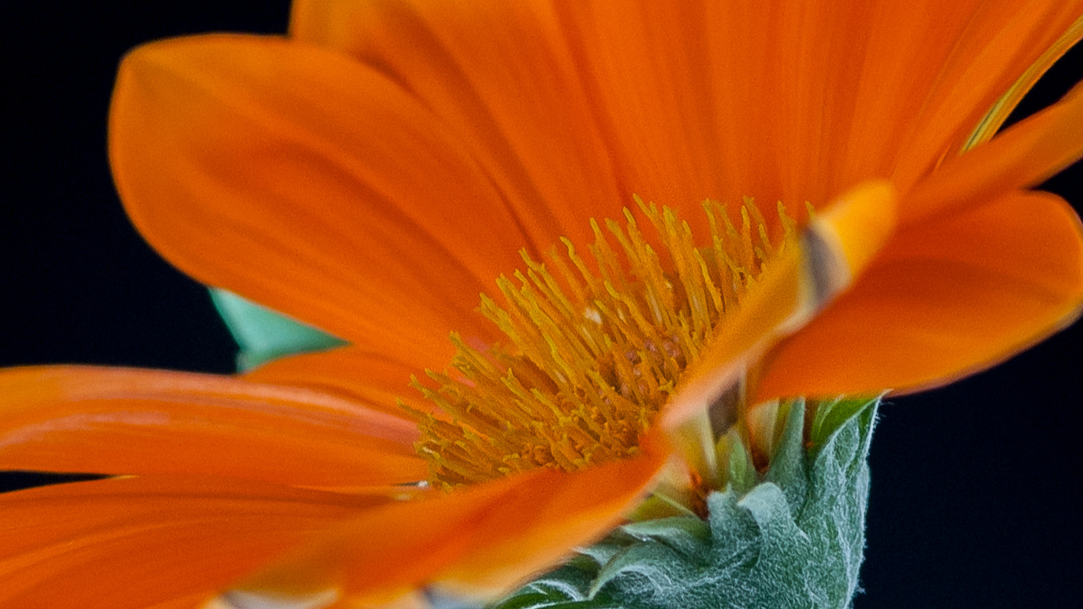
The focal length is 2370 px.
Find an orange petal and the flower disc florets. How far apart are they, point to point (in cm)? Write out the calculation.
Orange petal: pixel (126, 427), depth ≈ 9.7 cm
Flower disc florets: pixel (588, 344), depth ≈ 11.5 cm
Gap in the image plane ≈ 2.0 cm
Depth gap = 11.5 - 9.7 = 1.8 cm
Total distance = √(gap in the image plane² + depth gap²) = √(2.0² + 1.8²) = 2.7 cm
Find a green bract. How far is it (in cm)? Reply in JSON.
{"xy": [714, 566], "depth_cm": 9.3}
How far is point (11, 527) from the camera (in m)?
0.096
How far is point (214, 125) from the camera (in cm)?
11.1
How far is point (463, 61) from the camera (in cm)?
11.5
